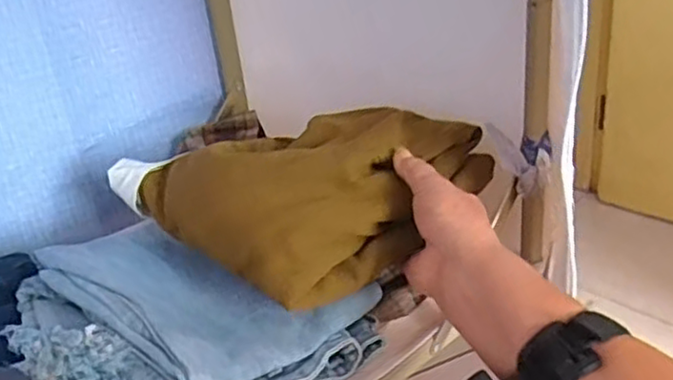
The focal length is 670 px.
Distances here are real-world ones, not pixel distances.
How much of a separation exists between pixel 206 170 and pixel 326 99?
0.722 ft

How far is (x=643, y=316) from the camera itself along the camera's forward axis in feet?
4.597

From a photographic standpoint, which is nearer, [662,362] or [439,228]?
[662,362]

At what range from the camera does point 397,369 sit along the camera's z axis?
531 millimetres

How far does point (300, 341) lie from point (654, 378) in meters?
0.241

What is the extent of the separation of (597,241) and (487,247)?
1.457 metres

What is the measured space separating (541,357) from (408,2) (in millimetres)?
370

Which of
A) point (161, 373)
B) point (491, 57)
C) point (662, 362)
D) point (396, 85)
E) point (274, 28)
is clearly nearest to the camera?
point (662, 362)

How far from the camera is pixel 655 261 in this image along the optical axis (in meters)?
1.685

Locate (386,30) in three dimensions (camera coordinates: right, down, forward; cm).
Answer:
(4.8, -15.5, 65.4)

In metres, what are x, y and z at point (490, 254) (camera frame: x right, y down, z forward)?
(0.101, 0.042, 0.441)

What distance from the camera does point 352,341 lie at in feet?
1.667

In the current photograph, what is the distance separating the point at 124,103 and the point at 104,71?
4.3cm

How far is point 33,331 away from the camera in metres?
0.485

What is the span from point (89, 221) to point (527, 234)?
494mm

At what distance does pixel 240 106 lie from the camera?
84.7cm

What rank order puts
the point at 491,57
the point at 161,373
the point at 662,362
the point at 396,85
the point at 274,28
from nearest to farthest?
the point at 662,362 < the point at 161,373 < the point at 491,57 < the point at 396,85 < the point at 274,28

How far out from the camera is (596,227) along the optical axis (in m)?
1.786

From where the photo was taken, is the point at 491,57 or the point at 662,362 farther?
the point at 491,57

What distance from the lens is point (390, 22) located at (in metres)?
0.649

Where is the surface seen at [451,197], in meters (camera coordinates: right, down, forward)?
(0.082, 0.005, 0.484)

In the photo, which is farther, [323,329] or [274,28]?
[274,28]

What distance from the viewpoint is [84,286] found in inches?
20.76
